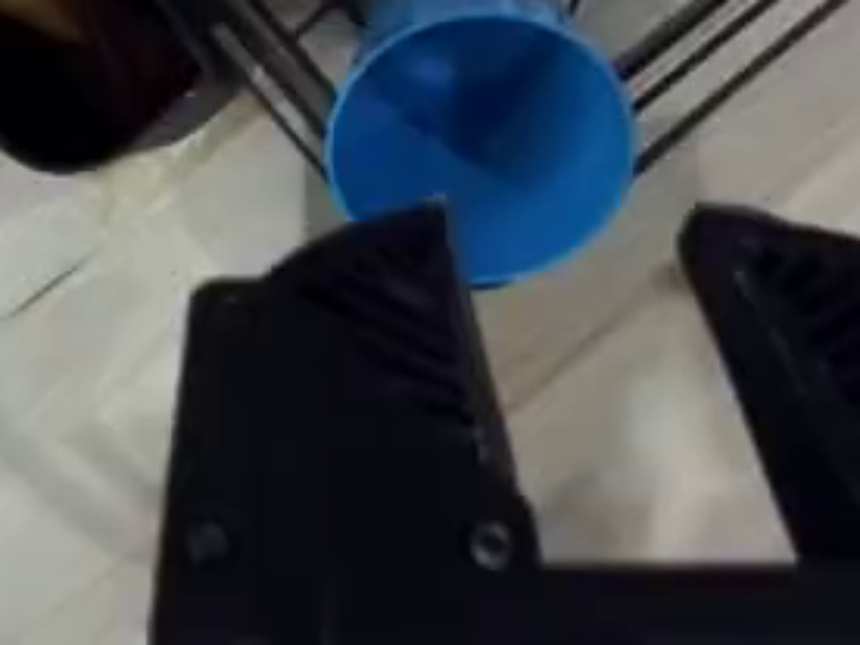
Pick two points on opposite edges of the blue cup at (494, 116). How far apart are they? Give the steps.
True span ≈ 7.6 cm
Endpoints: (359, 43), (628, 188)
Span in the image = √((628 - 359)² + (188 - 43)²) = 306 px
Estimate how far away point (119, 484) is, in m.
0.394
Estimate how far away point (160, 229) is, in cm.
39.4
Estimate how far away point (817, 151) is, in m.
0.395
